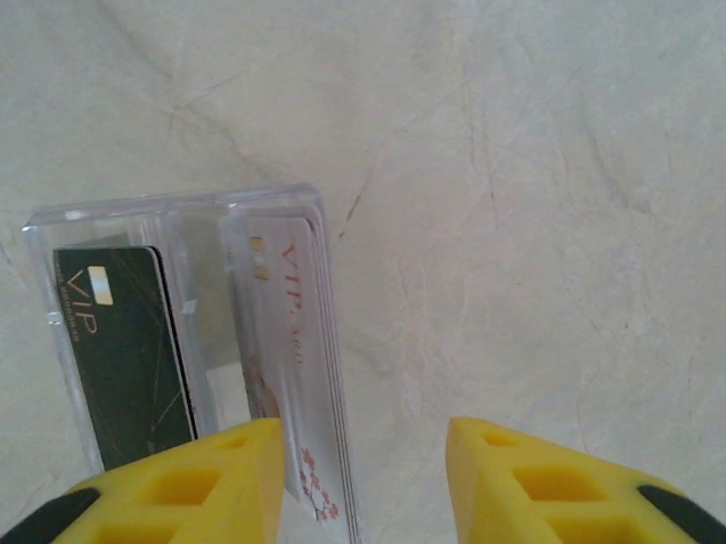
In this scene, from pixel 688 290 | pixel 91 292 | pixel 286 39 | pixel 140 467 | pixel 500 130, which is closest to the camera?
pixel 140 467

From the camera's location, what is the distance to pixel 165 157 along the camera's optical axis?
0.148 metres

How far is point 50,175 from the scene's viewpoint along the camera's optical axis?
0.140 meters

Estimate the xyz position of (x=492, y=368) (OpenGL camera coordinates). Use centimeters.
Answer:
(5.7, -4.2, -19.6)

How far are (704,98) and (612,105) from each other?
50 mm

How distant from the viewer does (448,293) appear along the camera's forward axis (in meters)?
0.184

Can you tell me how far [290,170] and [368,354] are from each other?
0.253 ft

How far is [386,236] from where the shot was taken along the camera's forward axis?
6.81 inches

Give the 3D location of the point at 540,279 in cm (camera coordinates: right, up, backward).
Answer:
(7.7, -0.3, -19.5)

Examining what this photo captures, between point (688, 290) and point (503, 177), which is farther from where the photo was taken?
point (688, 290)

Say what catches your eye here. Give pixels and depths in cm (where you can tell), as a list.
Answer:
- clear tray (171,208)
- dark card (125,352): 11.9 cm

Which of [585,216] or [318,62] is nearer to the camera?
[318,62]

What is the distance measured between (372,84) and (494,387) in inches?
5.34

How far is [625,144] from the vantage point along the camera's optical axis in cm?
19.4

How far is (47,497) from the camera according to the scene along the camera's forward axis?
0.156 m

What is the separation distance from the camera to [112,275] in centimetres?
11.5

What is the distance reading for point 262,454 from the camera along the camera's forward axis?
0.250 ft

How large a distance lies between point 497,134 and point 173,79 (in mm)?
120
